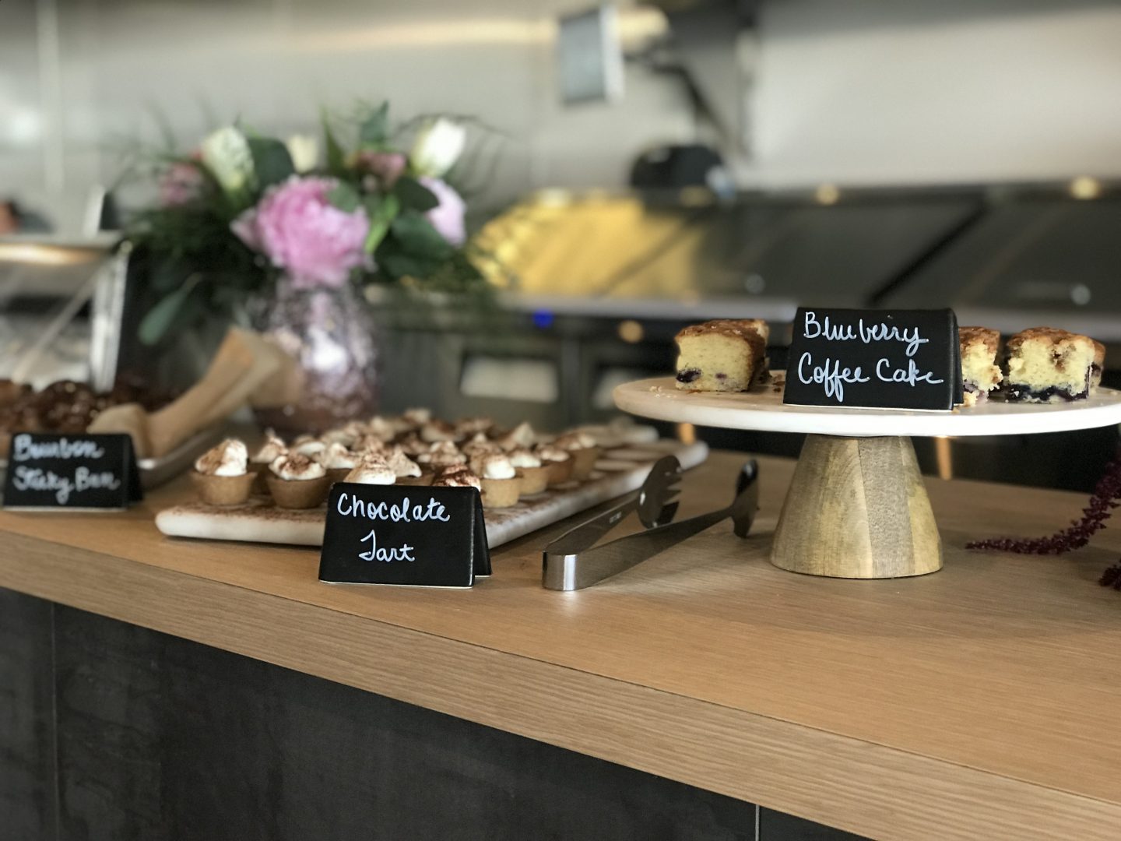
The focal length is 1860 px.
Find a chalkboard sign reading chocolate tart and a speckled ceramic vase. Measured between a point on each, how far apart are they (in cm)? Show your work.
Chalkboard sign reading chocolate tart: at (405, 536), depth ~ 112.8 cm
Speckled ceramic vase: at (321, 354), depth ~ 158.4 cm
Gap in the image plane ~ 16.8 cm
Depth gap = 158.4 - 112.8 = 45.6 cm
Total distance = sqrt(gap in the image plane**2 + depth gap**2) = sqrt(16.8**2 + 45.6**2) = 48.6 cm
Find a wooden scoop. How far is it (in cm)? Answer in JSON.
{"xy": [202, 397], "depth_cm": 147.1}
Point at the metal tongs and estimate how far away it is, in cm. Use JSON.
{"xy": [647, 543], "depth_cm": 116.4}
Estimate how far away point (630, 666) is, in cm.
100.9
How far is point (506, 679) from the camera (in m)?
1.030
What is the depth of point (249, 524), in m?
1.222
